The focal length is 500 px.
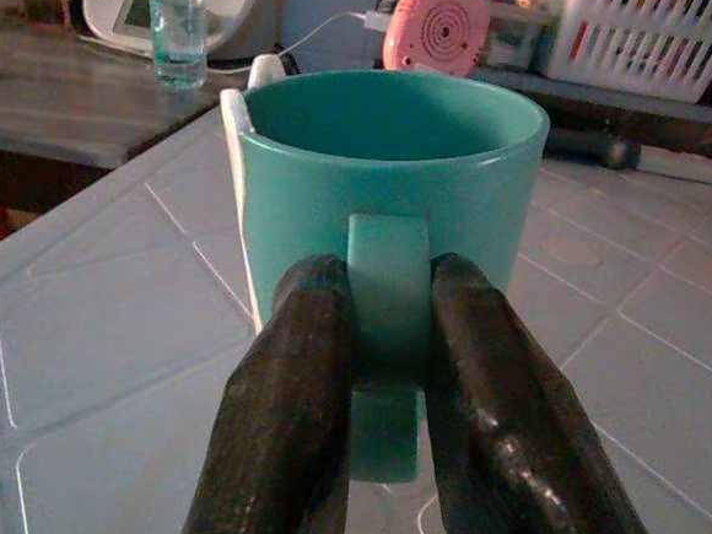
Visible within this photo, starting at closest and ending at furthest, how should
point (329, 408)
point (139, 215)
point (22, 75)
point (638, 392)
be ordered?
point (329, 408)
point (638, 392)
point (139, 215)
point (22, 75)

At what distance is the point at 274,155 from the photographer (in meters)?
0.10

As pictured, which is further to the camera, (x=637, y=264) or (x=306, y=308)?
(x=637, y=264)

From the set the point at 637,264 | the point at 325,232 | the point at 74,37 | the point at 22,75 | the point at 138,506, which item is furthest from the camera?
the point at 74,37

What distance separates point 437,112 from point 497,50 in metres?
0.58

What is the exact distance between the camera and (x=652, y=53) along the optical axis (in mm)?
626

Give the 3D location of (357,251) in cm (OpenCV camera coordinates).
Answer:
(0.0, -0.3, 8.8)

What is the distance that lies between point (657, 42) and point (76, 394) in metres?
0.72

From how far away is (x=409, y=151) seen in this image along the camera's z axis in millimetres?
180

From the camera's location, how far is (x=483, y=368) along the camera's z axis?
0.06m

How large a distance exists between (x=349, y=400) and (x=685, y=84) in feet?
2.50

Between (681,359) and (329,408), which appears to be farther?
(681,359)

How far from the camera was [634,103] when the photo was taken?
65.7 cm

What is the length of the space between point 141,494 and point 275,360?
0.434ft

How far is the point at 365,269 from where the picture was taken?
8.5 centimetres

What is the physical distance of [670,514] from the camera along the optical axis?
7.64 inches

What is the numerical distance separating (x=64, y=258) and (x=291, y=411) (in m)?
0.27

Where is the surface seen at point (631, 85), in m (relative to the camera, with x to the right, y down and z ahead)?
(0.360, -0.238, 0.648)

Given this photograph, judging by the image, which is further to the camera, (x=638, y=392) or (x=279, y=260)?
(x=638, y=392)

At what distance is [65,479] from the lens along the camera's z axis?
6.48 inches

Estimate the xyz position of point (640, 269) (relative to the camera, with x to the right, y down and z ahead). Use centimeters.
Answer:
(21.7, 0.2, 38.2)

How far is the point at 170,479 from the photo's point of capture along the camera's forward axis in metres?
0.17

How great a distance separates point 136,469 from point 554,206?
41.9 cm
